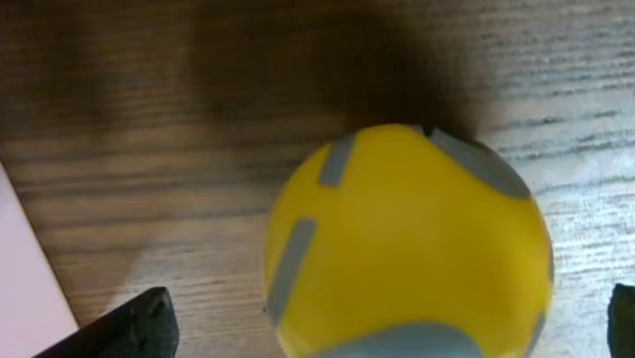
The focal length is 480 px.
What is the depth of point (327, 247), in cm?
8.0
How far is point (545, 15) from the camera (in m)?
0.11
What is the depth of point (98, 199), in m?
0.13
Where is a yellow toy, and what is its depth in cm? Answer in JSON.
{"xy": [408, 250], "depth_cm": 7.8}
